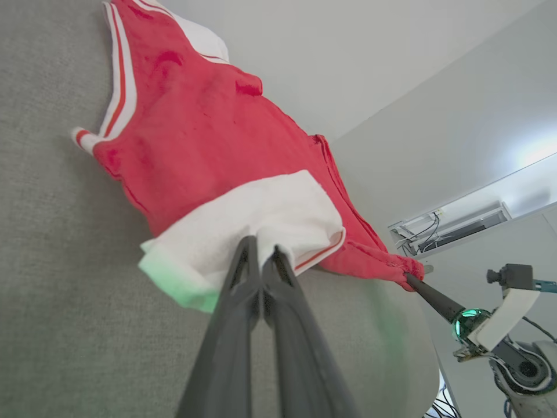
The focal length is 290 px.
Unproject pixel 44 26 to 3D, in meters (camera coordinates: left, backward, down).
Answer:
(0.166, -0.182, -0.129)

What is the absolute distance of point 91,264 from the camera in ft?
0.47

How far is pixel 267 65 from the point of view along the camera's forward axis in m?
0.59

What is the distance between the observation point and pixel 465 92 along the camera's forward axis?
30.33 inches

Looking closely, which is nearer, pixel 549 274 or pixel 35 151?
pixel 35 151

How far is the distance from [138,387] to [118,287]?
52mm

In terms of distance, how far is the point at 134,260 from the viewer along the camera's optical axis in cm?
16.1

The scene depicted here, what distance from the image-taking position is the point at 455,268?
53.10 inches

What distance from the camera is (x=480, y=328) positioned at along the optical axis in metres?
0.34

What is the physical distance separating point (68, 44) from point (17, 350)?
20.1cm

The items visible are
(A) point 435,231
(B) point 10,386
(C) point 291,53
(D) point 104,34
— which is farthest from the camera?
(A) point 435,231

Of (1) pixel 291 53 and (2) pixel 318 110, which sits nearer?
(1) pixel 291 53

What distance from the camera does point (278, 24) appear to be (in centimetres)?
51.9

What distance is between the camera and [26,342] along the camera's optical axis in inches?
4.46

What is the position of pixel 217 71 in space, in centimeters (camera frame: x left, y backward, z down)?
(6.8, -30.7, -15.2)

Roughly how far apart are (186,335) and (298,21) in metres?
0.56

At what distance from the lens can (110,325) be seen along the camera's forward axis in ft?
0.46

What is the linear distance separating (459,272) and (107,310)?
1.51 metres

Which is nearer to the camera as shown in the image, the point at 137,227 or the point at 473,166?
the point at 137,227

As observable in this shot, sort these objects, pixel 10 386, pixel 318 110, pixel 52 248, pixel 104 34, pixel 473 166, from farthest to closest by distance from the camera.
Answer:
1. pixel 473 166
2. pixel 318 110
3. pixel 104 34
4. pixel 52 248
5. pixel 10 386

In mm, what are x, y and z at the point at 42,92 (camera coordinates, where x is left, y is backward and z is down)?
(144, -160, -71)

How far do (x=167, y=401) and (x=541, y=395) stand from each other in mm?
411

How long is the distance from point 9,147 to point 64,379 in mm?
117
